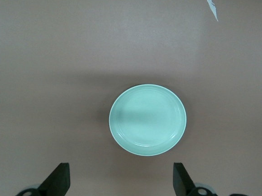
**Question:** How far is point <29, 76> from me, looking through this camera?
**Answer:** Looks like 45.0 cm.

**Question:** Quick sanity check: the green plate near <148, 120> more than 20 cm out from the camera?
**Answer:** yep

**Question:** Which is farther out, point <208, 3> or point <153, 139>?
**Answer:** Point <153, 139>, by depth.

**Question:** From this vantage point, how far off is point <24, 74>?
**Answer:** 44.9 cm from the camera.

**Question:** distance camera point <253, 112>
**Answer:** 46.0 cm.

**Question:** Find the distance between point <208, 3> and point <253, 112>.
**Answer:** Roughly 30.3 cm in a straight line.

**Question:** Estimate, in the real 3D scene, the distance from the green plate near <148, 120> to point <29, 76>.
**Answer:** Roughly 32.8 cm in a straight line.

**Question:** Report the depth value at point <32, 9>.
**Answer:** I'd say 41.0 cm.

